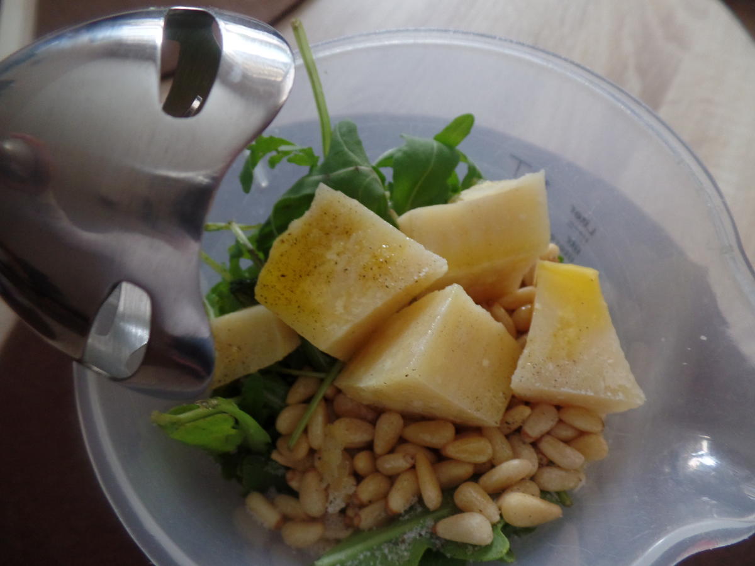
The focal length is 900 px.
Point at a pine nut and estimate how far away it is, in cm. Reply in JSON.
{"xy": [527, 509], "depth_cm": 18.1}
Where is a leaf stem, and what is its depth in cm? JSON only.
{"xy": [313, 82], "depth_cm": 20.5}
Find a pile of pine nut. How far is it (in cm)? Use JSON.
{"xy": [426, 458], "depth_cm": 19.1}
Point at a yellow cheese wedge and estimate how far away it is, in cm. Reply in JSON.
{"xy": [343, 273], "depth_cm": 18.7}
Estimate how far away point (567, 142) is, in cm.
22.7
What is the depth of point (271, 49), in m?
0.152
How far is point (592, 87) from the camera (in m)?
0.221
